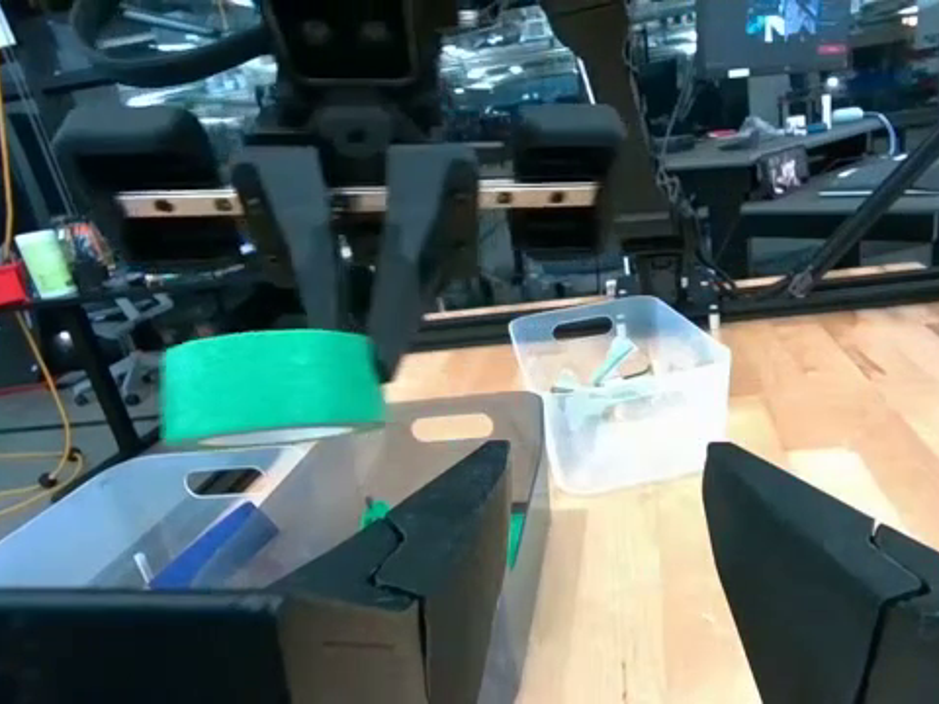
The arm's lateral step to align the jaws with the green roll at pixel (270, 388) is 8 centimetres left.
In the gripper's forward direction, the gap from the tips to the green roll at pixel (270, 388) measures 5 centimetres.
